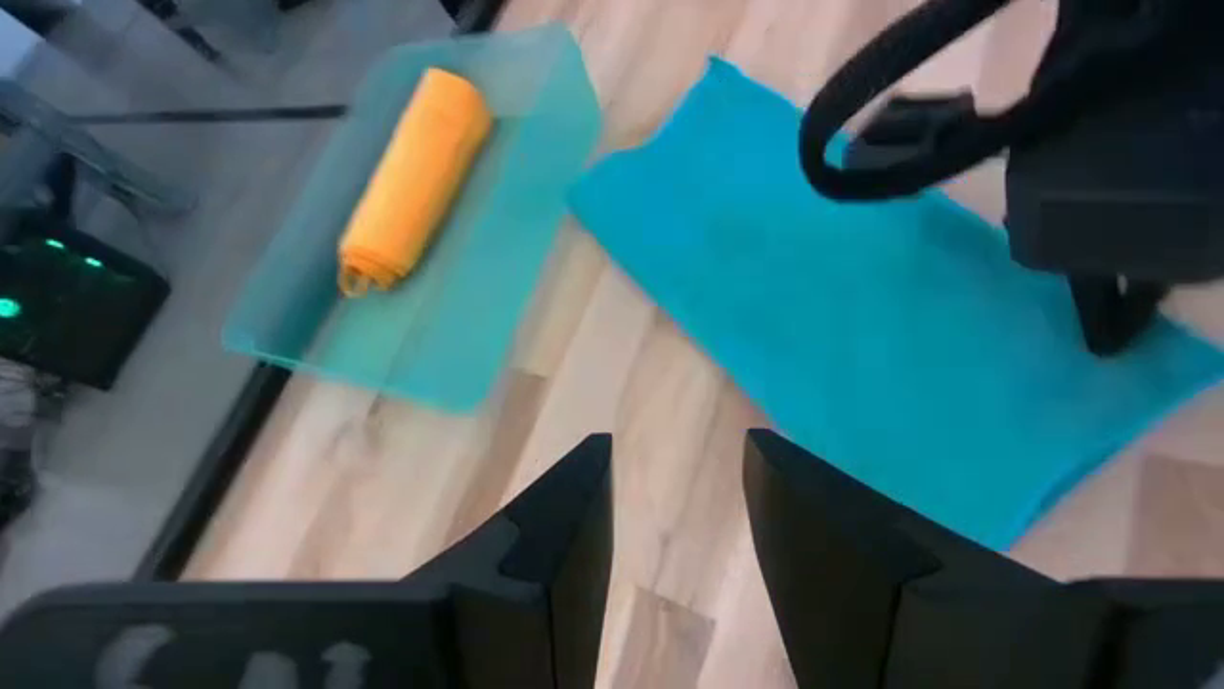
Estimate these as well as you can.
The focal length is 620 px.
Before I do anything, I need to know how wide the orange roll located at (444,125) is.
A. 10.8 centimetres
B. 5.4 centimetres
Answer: B. 5.4 centimetres
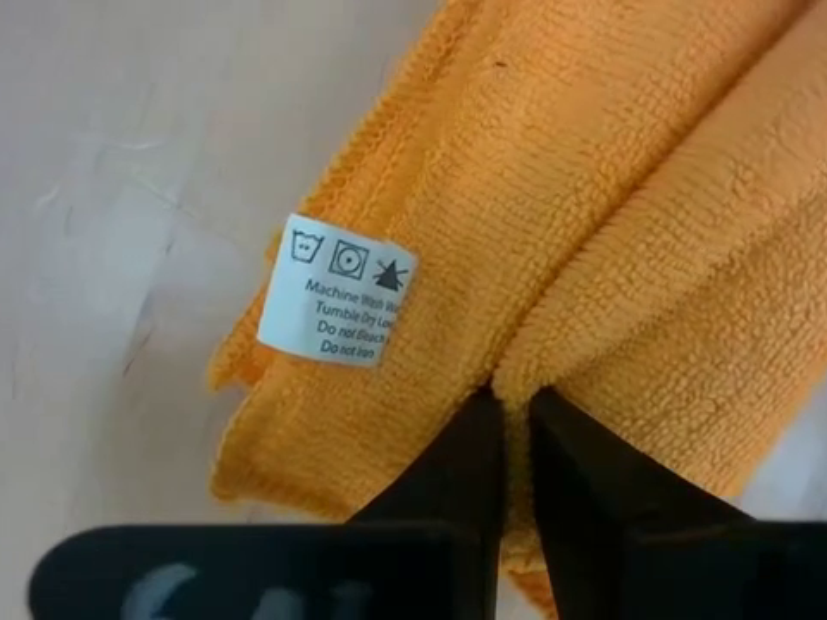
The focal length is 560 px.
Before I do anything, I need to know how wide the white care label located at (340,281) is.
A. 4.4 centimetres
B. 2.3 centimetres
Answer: B. 2.3 centimetres
